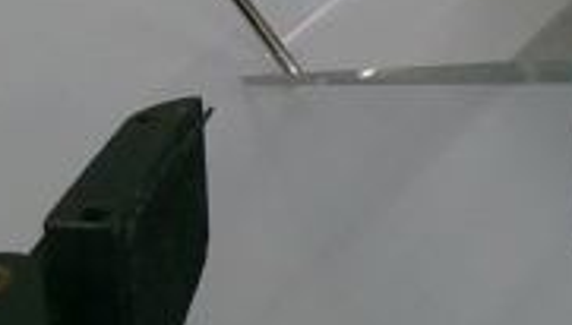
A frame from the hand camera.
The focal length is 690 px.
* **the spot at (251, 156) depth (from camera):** 24.5 centimeters
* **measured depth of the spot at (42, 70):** 29.0 centimeters
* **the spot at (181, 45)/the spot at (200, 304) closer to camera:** the spot at (200, 304)
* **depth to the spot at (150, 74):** 27.6 centimeters
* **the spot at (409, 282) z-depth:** 20.8 centimeters
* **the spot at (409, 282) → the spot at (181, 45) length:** 13.7 centimeters
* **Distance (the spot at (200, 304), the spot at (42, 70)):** 13.3 centimeters
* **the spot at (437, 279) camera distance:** 20.6 centimeters
